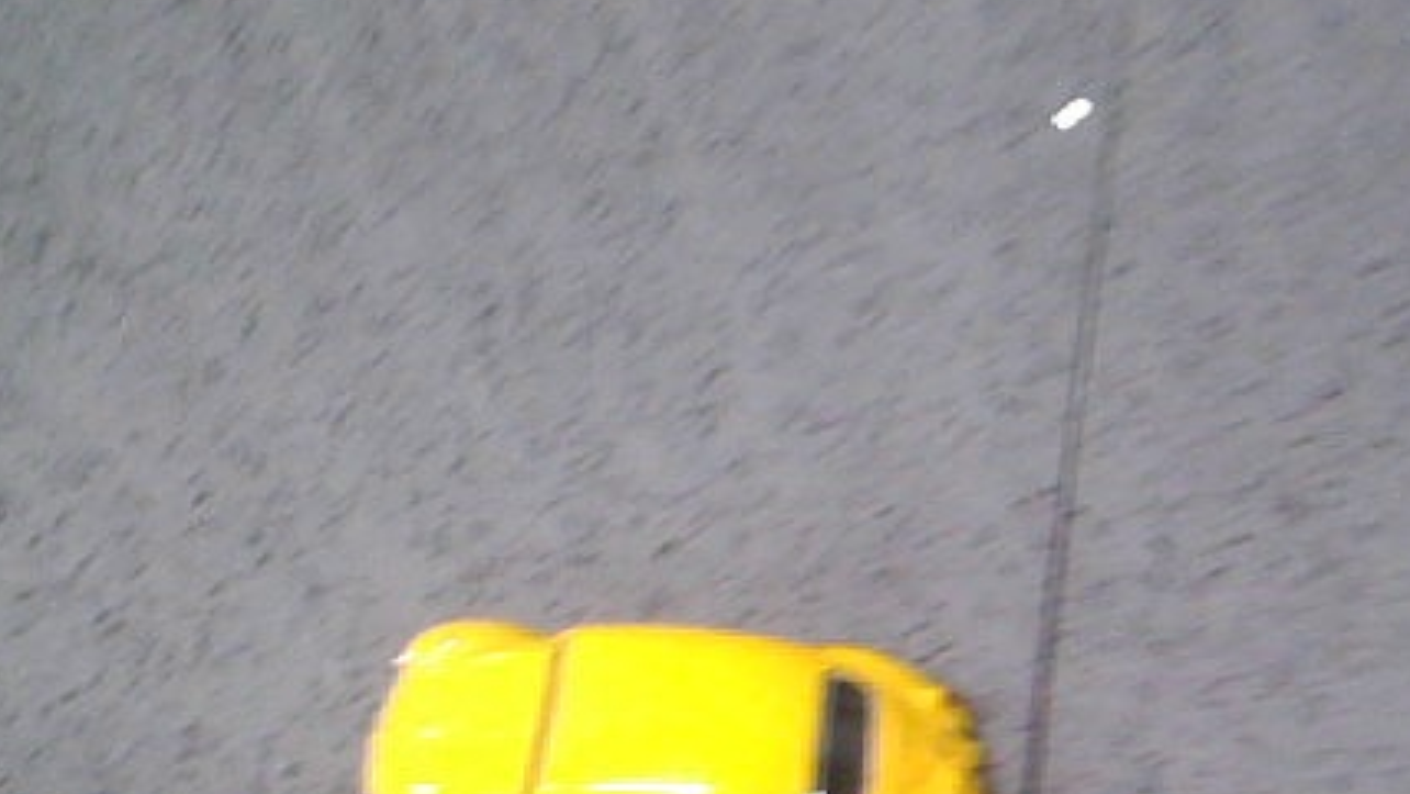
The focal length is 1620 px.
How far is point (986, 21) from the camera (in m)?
0.378
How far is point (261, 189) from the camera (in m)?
0.368
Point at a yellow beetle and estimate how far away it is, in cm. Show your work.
Position in the image: (775, 779)
Opposite edges: (366, 751), (980, 792)
Apparent size = √((980 − 366)² + (792 − 751)²) = 615 px
Actual size ≈ 10.6 cm
Distance = focal length × actual size ÷ apparent size = 1620 × 10.6 ÷ 615 = 27.9 cm
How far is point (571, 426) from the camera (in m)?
0.332
